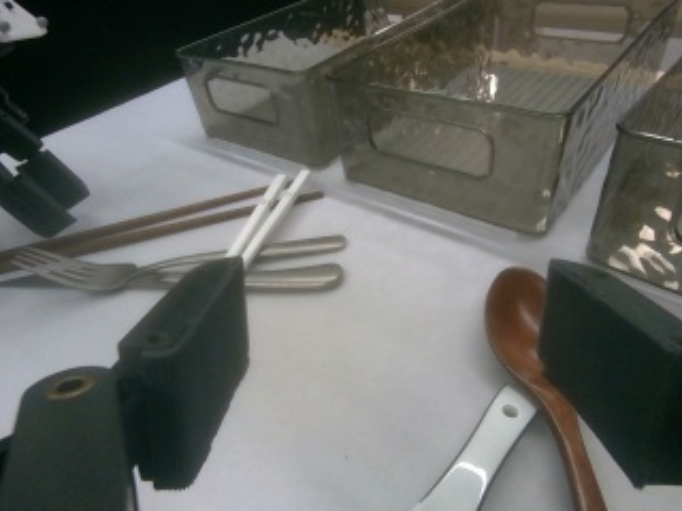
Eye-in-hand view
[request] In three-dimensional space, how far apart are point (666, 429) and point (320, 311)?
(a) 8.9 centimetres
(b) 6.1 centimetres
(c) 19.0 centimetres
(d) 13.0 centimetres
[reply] c
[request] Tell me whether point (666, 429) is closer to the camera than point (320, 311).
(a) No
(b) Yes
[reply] b
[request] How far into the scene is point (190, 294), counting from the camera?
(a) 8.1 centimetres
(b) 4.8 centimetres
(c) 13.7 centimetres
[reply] a
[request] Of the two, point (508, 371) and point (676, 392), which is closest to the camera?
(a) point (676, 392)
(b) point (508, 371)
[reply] a
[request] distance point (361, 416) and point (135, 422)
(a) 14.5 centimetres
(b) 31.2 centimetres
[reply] a
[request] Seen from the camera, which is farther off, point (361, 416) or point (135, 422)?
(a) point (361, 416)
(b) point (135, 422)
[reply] a
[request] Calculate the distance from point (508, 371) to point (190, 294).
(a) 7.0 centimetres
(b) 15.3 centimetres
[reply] b
